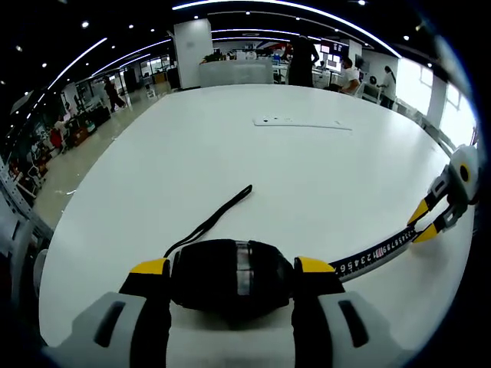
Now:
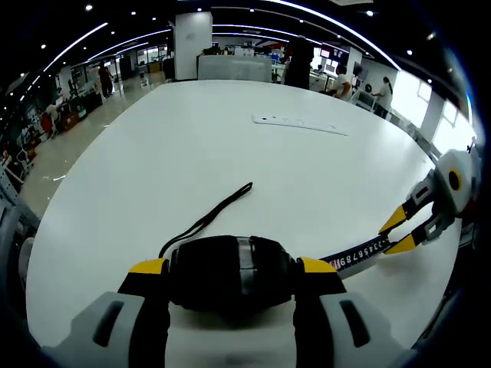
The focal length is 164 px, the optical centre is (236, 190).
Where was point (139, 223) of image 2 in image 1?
[145, 230]
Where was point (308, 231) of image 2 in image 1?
[311, 232]
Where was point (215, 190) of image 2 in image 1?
[217, 195]
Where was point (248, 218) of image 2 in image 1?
[250, 221]
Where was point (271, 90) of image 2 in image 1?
[273, 91]
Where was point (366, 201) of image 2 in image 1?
[373, 196]
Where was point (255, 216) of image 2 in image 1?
[256, 219]
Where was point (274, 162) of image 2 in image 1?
[276, 164]
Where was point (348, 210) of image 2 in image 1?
[355, 207]
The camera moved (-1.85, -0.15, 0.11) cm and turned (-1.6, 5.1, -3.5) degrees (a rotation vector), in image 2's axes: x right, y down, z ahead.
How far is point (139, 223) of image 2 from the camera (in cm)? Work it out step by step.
In image 1: (145, 230)
Lens distortion: too large to triangulate
Depth by eye ≈ 18.5 cm
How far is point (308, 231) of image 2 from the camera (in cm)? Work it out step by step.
In image 1: (311, 232)
Lens distortion: too large to triangulate
Depth by eye ≈ 18.8 cm
